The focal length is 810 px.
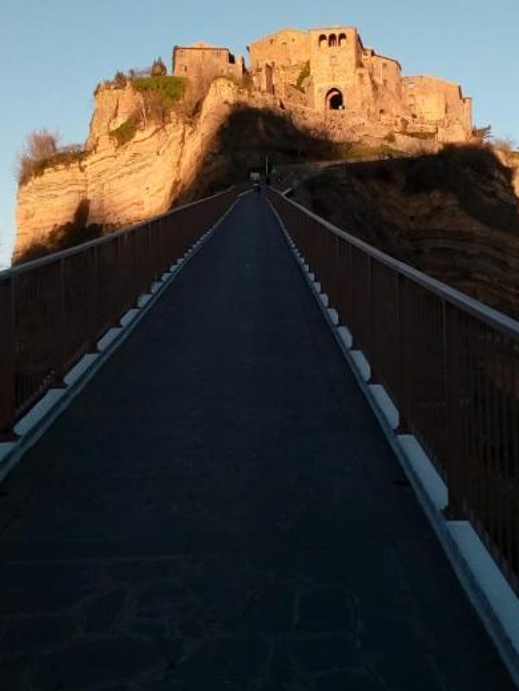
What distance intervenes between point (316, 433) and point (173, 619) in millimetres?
3082

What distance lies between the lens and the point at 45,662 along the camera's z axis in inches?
137

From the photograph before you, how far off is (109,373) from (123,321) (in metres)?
3.15

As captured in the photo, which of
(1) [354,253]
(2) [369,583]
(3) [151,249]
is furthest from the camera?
(3) [151,249]

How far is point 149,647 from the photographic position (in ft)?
11.6

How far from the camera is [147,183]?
7163cm

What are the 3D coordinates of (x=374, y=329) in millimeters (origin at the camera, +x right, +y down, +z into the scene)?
(1155, -166, 8057)

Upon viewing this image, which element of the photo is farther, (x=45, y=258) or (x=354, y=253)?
(x=354, y=253)

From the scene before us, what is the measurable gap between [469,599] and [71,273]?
6030 mm

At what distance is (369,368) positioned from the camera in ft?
28.0

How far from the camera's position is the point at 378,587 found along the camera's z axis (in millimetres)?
4038

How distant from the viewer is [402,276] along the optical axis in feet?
20.5

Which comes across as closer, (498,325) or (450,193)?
(498,325)

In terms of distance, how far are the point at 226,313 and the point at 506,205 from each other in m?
43.1

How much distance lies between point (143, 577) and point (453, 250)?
1738 inches

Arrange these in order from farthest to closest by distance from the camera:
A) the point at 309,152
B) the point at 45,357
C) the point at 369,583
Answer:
1. the point at 309,152
2. the point at 45,357
3. the point at 369,583

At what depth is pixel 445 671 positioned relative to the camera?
10.9ft

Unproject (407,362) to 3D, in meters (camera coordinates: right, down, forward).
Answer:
(1.14, 0.13, 6.20)

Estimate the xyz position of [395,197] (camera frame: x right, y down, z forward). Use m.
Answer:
(8.36, -9.06, 48.49)

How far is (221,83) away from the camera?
70.0 m

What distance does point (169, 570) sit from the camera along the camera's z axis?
4296 millimetres

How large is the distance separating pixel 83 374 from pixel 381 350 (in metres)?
3.24
